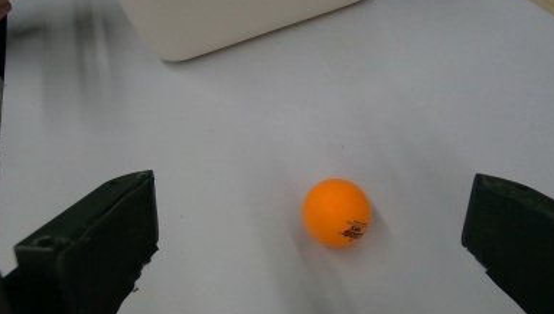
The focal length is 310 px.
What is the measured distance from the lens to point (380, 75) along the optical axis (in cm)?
26.7

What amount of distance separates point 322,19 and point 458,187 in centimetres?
20.6

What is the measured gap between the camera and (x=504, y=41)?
271 mm

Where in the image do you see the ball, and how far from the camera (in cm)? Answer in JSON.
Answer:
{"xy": [336, 213], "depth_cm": 17.1}

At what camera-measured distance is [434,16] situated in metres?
0.297

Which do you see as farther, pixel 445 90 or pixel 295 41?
pixel 295 41

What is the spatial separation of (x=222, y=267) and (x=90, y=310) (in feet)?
0.491

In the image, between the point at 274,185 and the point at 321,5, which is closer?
the point at 274,185

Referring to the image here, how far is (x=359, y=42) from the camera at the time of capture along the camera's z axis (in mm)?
291

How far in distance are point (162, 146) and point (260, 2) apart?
151 mm

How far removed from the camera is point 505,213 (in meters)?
0.071

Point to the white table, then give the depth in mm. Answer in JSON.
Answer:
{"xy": [261, 128], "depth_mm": 252}

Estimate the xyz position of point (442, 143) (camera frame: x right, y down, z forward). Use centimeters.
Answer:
(12.0, -1.0, 22.6)

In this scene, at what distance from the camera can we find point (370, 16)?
30.8 cm

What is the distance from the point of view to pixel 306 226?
188mm

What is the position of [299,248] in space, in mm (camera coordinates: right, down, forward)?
(14, 58, 199)

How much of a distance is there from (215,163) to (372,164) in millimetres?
116

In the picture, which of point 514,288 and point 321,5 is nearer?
point 514,288

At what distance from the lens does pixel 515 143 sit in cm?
21.9
